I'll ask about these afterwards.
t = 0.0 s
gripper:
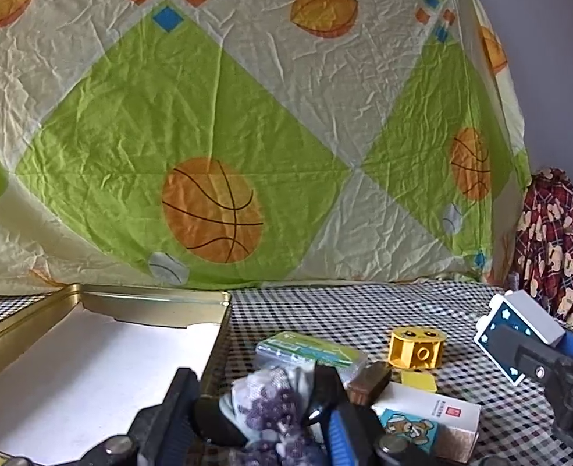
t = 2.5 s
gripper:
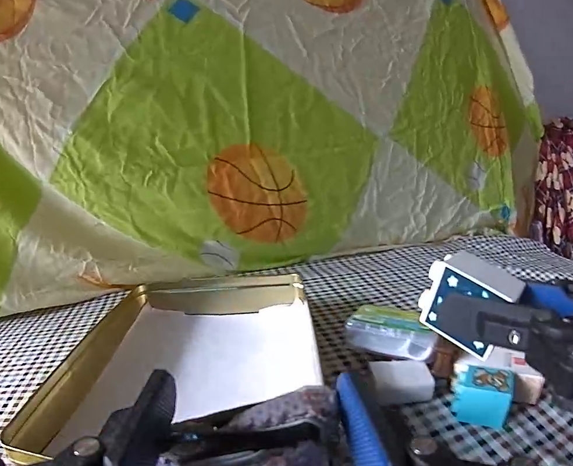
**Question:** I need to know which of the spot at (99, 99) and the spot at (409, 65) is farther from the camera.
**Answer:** I'd go with the spot at (409, 65).

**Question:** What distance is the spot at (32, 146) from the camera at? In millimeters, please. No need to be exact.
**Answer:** Maybe 408 mm.

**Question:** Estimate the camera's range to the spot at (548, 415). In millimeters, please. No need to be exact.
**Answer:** I'd estimate 189 mm.

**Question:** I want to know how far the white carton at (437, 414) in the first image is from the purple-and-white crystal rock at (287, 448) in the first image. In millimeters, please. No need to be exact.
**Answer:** I get 161 mm.

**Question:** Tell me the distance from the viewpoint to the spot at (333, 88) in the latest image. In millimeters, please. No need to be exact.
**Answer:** Maybe 552 mm.

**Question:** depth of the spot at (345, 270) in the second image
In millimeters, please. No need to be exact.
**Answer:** It's roughly 556 mm from the lens.

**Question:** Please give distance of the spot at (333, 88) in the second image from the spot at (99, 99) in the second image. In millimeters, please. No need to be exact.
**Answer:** approx 359 mm

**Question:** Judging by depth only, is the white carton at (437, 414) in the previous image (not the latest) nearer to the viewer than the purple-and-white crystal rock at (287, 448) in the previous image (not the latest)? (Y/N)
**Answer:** N

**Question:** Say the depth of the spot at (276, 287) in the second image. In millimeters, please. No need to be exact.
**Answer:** About 396 mm from the camera.

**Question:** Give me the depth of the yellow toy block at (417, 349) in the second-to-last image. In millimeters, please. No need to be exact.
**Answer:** About 323 mm.

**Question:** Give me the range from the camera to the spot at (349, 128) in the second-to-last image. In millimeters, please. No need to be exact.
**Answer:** It's 584 mm away.

